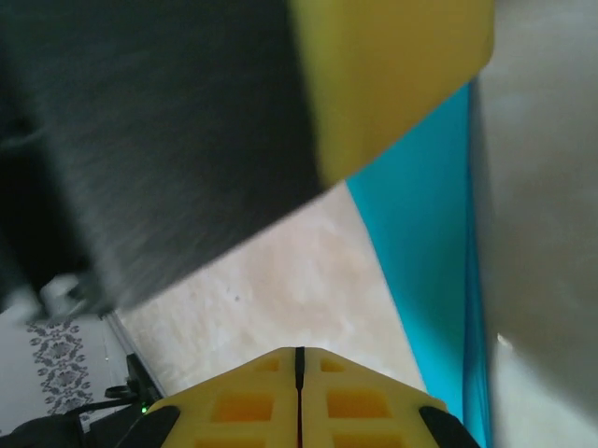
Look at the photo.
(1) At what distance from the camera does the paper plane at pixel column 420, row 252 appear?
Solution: The depth is 4.2 in.
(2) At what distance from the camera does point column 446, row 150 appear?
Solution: The depth is 3.7 in.
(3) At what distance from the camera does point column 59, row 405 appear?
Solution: The depth is 25.2 in.
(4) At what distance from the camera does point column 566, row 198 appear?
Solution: The depth is 3.0 in.
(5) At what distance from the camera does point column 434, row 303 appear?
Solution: The depth is 4.2 in.
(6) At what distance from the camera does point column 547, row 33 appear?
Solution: The depth is 2.9 in.
